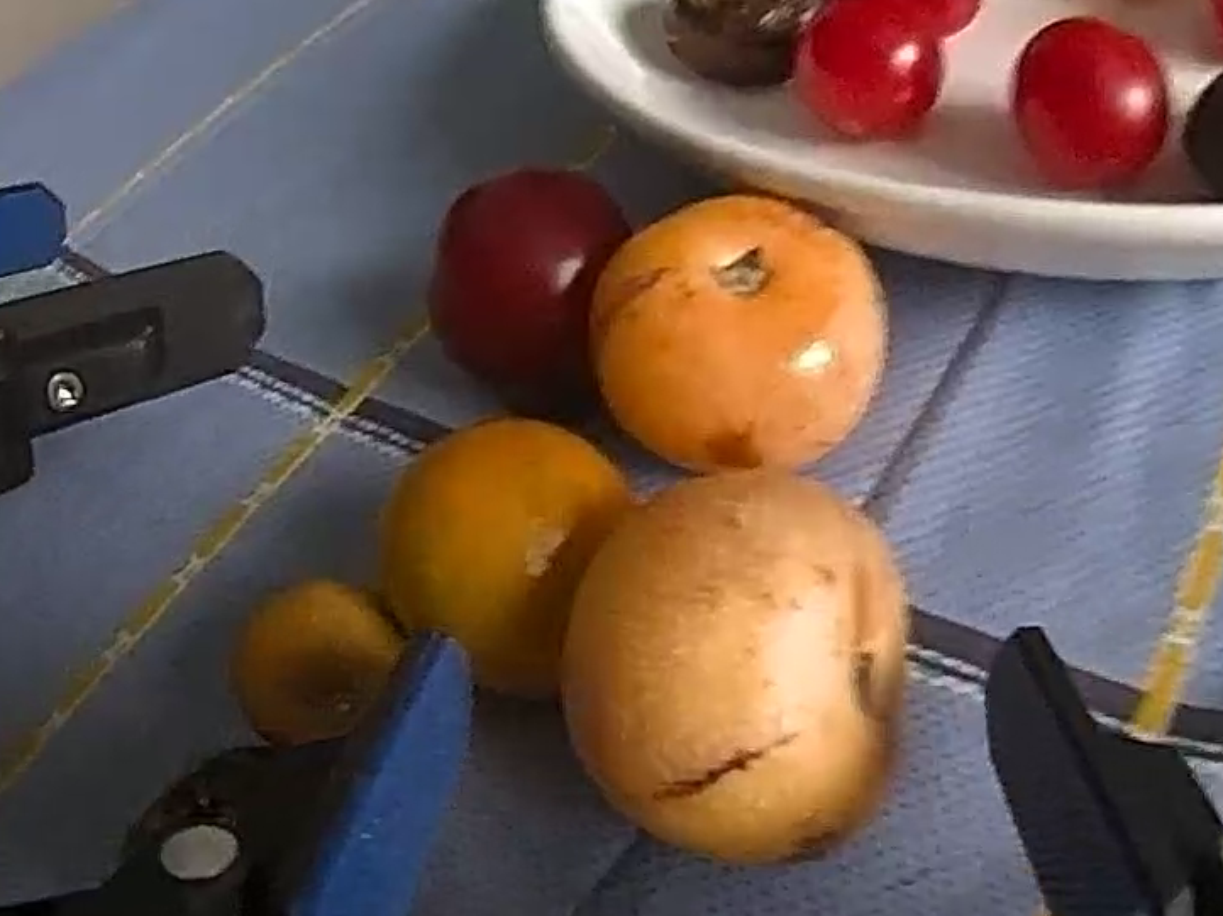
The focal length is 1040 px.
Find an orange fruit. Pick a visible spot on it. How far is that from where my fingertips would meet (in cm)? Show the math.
Where the fingertips would meet: pixel (733, 676), depth ≈ 12.9 cm
Orange fruit: pixel (742, 331), depth ≈ 14.5 cm
Forward = object depth - fingertip depth = 14.5 - 12.9 = 1.6 cm
Right of the fingertips ≈ 0.1 cm
Down from the fingertips ≈ -4.5 cm
Straight-line distance = sqrt(forward^2 + right^2 + down^2) = sqrt(1.6^2 + 0.1^2 + (-4.5)^2) = 4.8 cm
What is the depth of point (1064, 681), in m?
0.095
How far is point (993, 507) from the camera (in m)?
0.155
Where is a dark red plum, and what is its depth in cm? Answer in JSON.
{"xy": [525, 276], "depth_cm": 16.4}
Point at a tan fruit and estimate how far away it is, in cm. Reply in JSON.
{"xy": [737, 657], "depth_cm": 10.3}
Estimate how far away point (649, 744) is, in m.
0.102
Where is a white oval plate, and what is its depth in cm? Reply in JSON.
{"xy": [607, 56], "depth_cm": 21.3}
